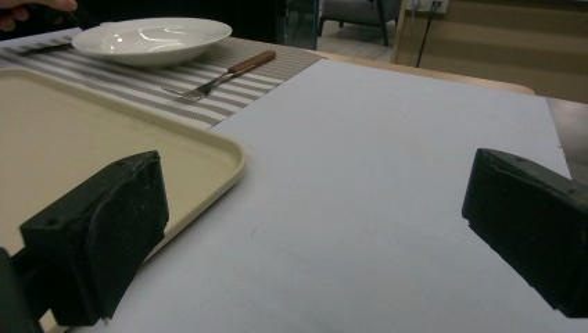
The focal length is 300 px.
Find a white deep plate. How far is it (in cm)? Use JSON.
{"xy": [160, 42], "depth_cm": 48.9}
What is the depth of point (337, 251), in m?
0.171
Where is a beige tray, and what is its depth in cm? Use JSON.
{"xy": [70, 129], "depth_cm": 27.1}
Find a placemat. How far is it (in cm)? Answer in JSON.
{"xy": [131, 83], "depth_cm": 36.8}
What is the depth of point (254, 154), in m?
0.251
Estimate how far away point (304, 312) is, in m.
0.142
